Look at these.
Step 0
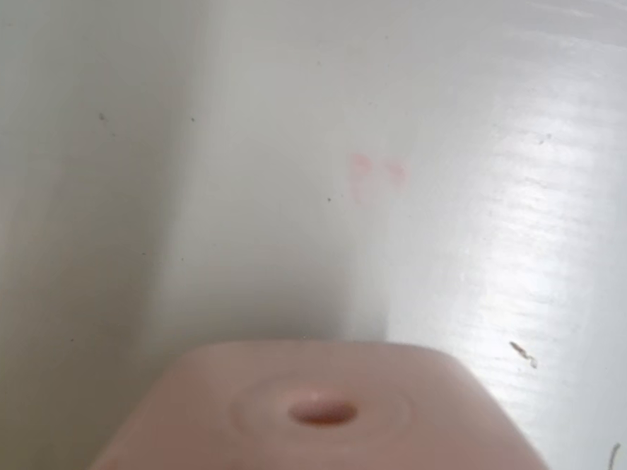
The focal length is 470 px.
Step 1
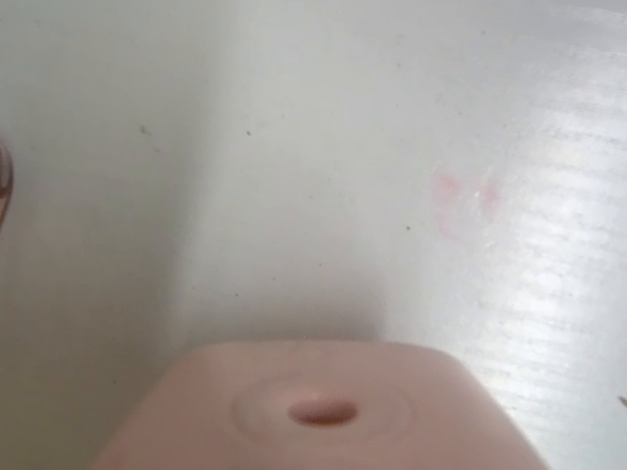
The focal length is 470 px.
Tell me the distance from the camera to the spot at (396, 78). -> 11.0 cm
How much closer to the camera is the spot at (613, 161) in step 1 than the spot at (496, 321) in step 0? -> 2.4 cm
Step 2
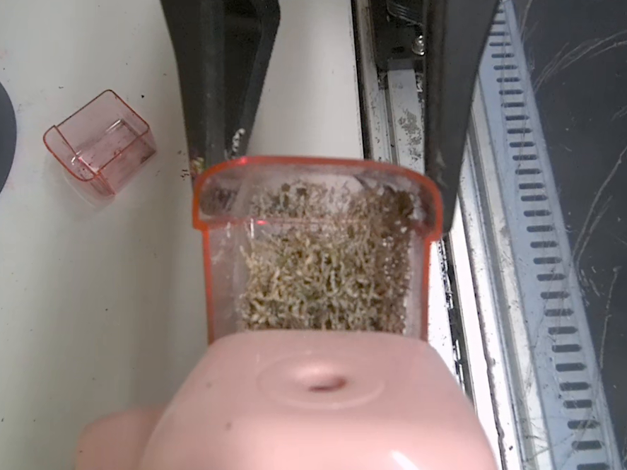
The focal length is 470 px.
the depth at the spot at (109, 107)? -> 38.8 cm
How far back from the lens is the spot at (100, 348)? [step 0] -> 13.5 cm
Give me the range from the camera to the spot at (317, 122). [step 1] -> 11.2 cm
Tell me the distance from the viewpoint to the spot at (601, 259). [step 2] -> 31.5 cm
